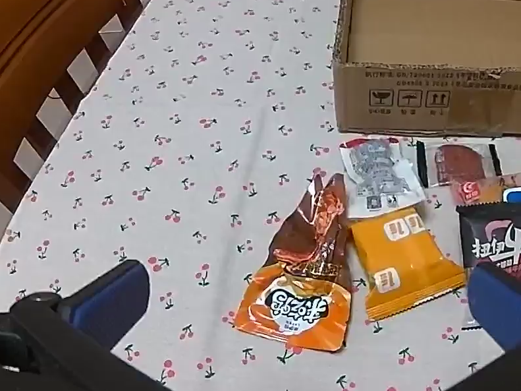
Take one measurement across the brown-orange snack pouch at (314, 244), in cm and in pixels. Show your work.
Actual size: about 12.9 cm
Endpoints: (284, 342), (337, 174)
Size in the image = sqrt((337 - 284)^2 + (342 - 174)^2) = 176 px
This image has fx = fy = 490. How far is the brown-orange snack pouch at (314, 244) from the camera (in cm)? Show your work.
Distance = focal length * actual size / size in the image = 490 * 12.9 / 176 = 35.9 cm
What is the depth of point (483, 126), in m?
0.420
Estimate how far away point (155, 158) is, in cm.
43.3
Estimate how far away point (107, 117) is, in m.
0.475
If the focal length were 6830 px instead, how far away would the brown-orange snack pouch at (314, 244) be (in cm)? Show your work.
Distance = focal length * actual size / size in the image = 6830 * 12.9 / 176 = 500.6 cm
